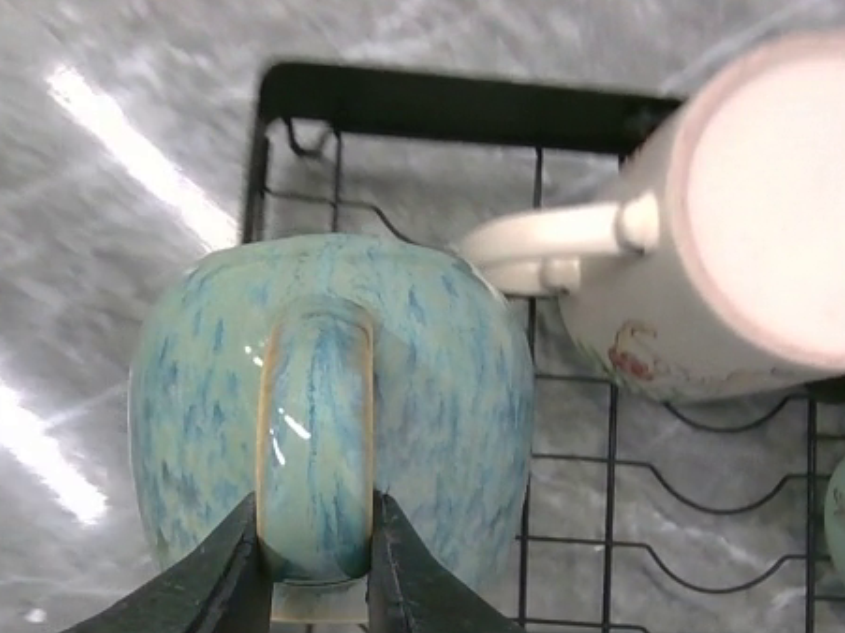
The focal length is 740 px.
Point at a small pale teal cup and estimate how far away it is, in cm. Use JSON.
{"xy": [317, 373], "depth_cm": 12.1}
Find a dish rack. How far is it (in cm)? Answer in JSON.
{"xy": [321, 111], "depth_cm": 30.4}
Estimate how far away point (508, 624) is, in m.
0.09
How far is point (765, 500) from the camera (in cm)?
31.7
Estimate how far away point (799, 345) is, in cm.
20.9
